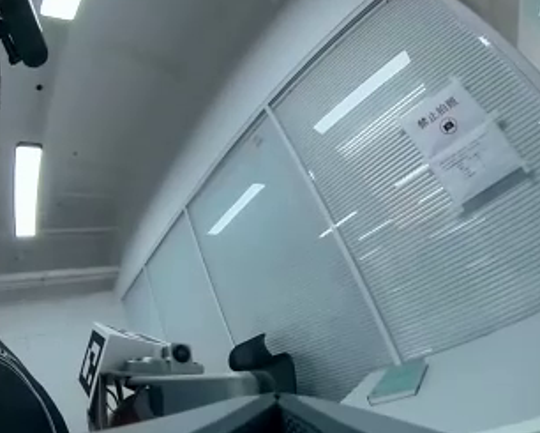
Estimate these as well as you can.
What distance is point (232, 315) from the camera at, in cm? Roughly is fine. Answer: Approx. 193 centimeters.
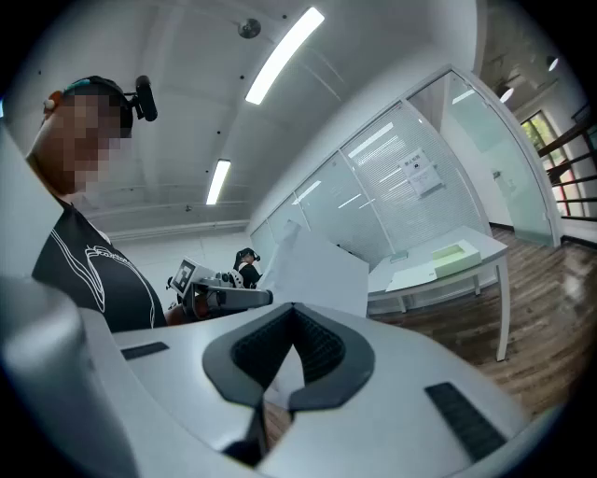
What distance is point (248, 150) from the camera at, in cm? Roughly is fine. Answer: Approx. 281 centimeters.
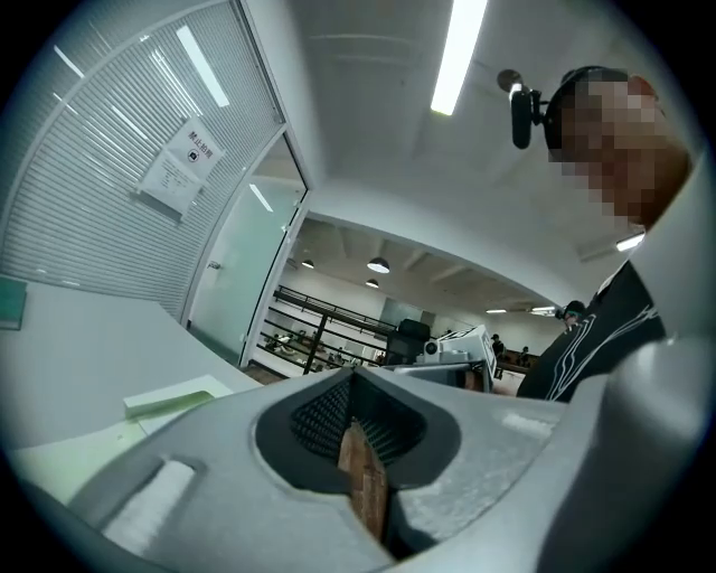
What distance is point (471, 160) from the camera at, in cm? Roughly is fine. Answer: Approx. 196 centimeters.
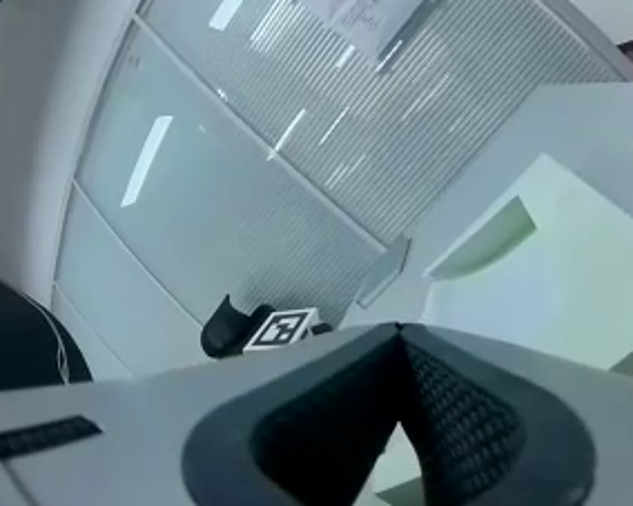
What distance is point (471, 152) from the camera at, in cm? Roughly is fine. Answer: Approx. 109 centimeters.
